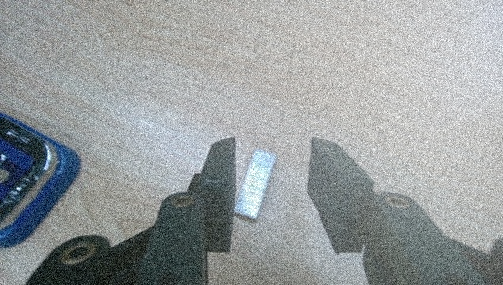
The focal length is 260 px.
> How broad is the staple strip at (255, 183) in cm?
1.2
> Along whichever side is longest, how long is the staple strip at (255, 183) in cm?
3.5
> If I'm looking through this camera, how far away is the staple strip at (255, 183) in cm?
13.2
